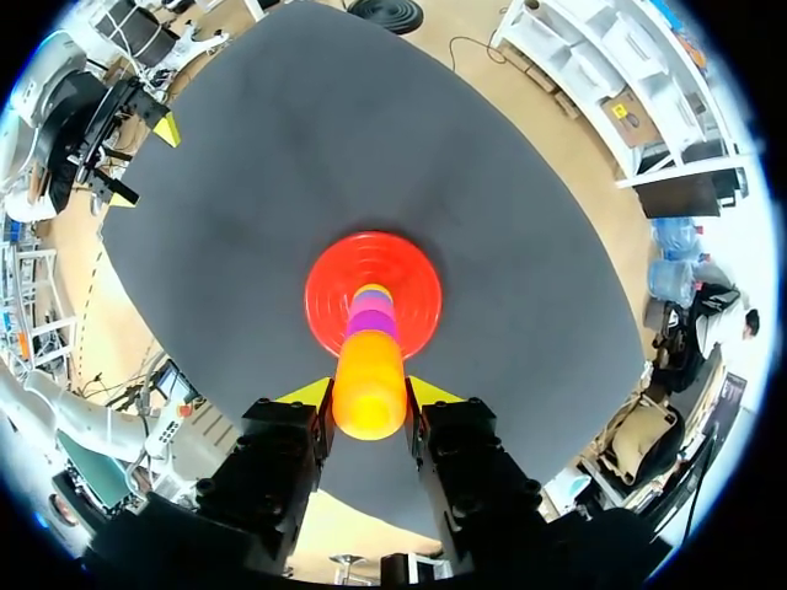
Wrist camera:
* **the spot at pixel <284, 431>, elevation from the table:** 26.7 cm
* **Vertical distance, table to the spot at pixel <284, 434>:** 26.7 cm
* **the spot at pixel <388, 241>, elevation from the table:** 1.9 cm
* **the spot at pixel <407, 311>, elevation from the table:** 2.1 cm
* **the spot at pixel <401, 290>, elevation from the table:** 2.1 cm
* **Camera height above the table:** 32.6 cm
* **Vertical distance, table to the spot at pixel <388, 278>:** 2.1 cm
